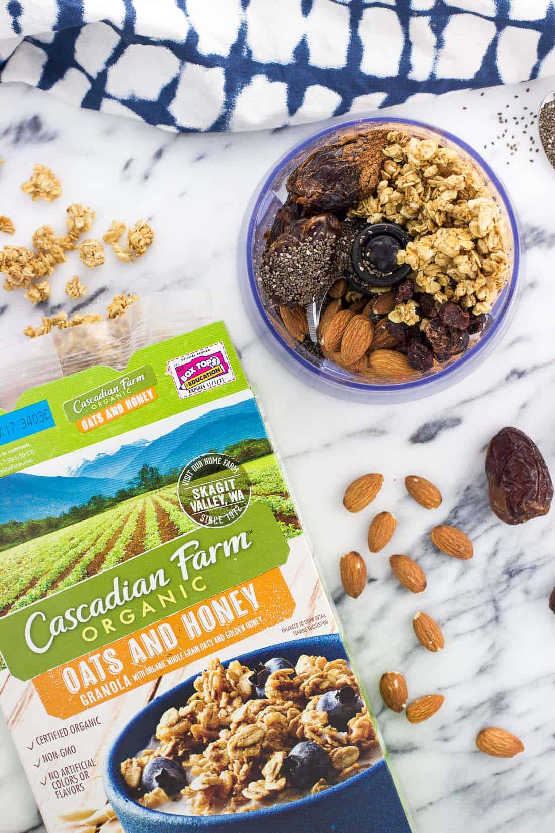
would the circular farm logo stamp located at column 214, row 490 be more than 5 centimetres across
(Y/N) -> N.
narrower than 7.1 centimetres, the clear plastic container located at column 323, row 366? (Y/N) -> N.
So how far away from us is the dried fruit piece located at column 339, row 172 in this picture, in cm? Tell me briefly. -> Depth: 41.4 centimetres.
